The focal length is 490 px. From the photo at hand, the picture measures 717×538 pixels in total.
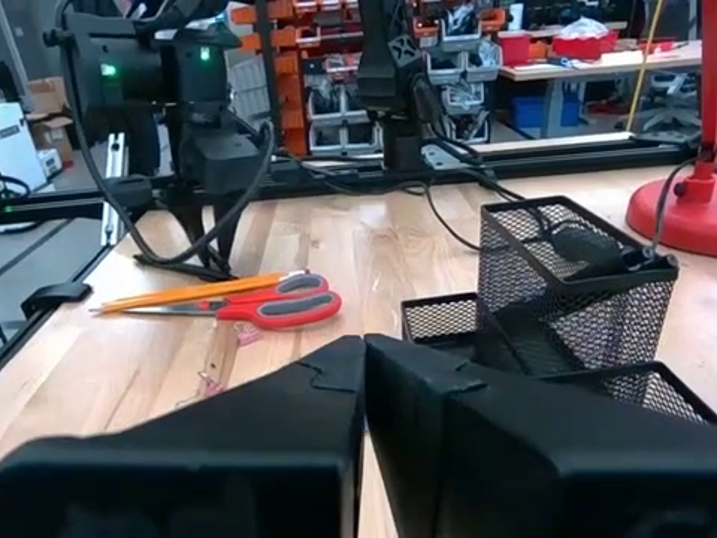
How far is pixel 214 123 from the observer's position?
415mm

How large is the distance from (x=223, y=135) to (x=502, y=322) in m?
0.28

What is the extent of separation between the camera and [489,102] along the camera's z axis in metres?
2.17

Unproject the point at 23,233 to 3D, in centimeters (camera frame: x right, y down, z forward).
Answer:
(-205.0, -21.6, 274.1)

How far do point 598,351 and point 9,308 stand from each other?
7.981 feet

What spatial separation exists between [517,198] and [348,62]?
1.72 m

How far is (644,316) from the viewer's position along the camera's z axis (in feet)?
0.75

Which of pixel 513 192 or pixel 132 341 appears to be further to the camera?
pixel 513 192

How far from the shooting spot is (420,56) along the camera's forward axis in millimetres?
590

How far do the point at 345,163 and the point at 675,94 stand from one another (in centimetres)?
394.2

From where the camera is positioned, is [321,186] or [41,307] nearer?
[41,307]

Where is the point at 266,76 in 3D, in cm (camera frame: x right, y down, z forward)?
(-45.5, -94.2, 232.2)

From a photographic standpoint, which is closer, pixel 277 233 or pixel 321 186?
pixel 277 233

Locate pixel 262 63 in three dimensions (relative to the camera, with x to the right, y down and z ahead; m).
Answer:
(-0.480, -1.015, 2.334)

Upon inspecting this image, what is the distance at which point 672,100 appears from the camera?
3.72 m

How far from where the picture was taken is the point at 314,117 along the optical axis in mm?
2238

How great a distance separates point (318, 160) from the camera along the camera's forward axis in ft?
2.41

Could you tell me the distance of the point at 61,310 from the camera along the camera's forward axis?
1.353 feet

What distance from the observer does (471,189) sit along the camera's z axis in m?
0.62

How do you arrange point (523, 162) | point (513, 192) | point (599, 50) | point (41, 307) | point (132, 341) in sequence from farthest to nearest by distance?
point (599, 50) → point (523, 162) → point (513, 192) → point (41, 307) → point (132, 341)

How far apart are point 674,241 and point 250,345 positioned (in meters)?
0.38

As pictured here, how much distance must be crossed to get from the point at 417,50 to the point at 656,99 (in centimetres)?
381.8

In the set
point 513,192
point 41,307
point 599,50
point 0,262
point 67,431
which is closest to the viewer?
point 67,431
